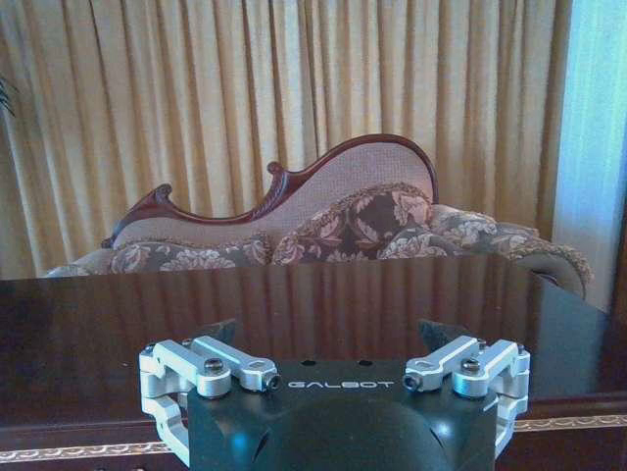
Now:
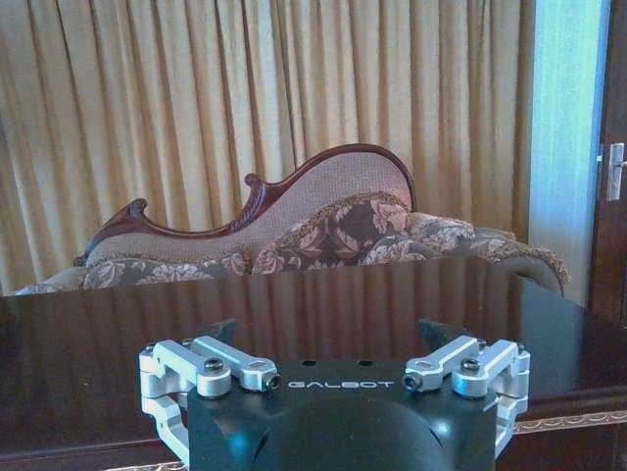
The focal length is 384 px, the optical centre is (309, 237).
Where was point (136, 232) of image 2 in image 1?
[161, 216]
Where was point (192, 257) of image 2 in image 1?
[215, 242]
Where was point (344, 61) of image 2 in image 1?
[370, 49]
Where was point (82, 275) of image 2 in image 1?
[110, 257]
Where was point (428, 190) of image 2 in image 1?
[451, 182]
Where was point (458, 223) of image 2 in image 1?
[479, 217]
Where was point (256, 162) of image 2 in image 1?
[278, 150]
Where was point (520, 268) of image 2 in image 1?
[542, 266]
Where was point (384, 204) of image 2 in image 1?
[406, 196]
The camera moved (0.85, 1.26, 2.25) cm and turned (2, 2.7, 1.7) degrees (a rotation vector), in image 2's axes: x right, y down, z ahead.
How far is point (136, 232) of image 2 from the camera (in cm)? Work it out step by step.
Match in image 1: (161, 216)
Lens distortion: small
Without the rotation = (161, 216) rotated by (-2, -2.7, -1.7) degrees = (140, 234)
Shift in x = 140 - 136 = 4 px, too small to triangulate
Depth ~ 186.6 cm
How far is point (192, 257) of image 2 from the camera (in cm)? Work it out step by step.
Match in image 1: (215, 242)
Lens distortion: small
Without the rotation = (215, 242) rotated by (-2, -2.7, -1.7) degrees = (196, 259)
Shift in x = 196 - 192 = 4 px, too small to triangulate
Depth ~ 181.2 cm
